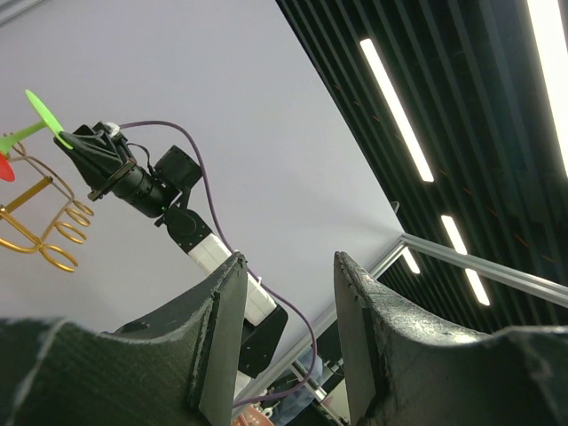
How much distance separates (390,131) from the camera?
2869 mm

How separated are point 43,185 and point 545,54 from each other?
1.90 m

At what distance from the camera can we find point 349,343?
0.11m

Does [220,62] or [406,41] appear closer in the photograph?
[220,62]

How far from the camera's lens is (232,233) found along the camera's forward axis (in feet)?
2.89

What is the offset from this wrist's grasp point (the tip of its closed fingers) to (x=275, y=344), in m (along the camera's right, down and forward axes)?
(-0.024, 0.211, 0.457)

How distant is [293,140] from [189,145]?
0.868 ft

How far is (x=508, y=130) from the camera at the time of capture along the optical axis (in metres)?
1.98

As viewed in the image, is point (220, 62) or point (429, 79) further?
point (429, 79)

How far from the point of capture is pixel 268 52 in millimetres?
829

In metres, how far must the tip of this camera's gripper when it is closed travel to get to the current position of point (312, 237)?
0.84

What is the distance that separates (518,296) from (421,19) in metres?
2.50

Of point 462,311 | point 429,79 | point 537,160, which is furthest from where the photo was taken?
point 462,311

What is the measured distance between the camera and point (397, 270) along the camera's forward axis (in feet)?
14.88

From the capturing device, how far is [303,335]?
103.0 cm

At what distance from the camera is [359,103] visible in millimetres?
2897

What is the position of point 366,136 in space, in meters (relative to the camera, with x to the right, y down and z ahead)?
(0.722, -0.713, 3.189)

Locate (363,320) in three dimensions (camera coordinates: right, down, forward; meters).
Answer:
(0.019, 0.027, 0.088)

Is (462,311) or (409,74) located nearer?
(409,74)

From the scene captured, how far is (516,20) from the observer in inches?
64.17

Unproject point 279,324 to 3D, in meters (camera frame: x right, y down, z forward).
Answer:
(-0.017, 0.194, 0.606)

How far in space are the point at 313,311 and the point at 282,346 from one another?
0.448 ft

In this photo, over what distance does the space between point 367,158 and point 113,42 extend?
9.687ft

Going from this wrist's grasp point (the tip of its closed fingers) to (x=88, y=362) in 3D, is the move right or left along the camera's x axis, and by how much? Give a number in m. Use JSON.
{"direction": "left", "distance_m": 0.025}

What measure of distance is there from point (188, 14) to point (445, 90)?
1.93m

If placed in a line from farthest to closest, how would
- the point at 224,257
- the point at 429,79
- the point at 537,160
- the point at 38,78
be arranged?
the point at 429,79 > the point at 537,160 > the point at 38,78 > the point at 224,257

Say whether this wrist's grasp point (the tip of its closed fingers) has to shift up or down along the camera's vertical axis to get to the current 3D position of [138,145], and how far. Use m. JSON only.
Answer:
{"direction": "up", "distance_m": 0.167}
